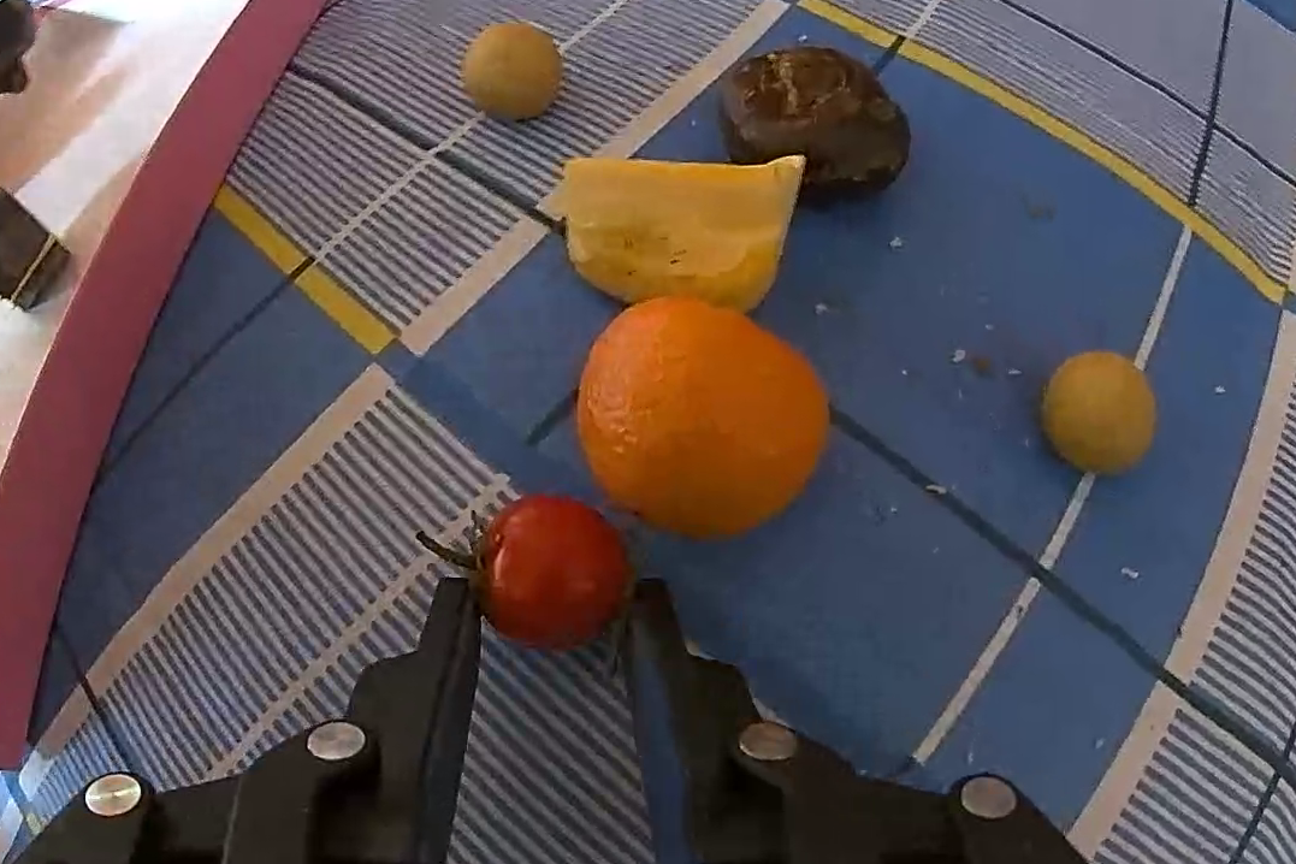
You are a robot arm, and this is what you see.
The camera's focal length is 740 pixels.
Which way, leftward or rightward in the camera's view, must the dark fruit seen at (815,102) be slid to knock into the small red tomato seen at (554,569)?
Answer: leftward
Scanning upward from the bottom edge of the image, which of the yellow wedge or the orange seen at (700,416) do you hit first?
Answer: the orange
Suppose someone mistakenly exchanged the positions of the small red tomato seen at (554,569) and the dark fruit seen at (815,102). Would the dark fruit seen at (815,102) end up on the left or right of the small red tomato seen at (554,569) from this camera's view?
Answer: left
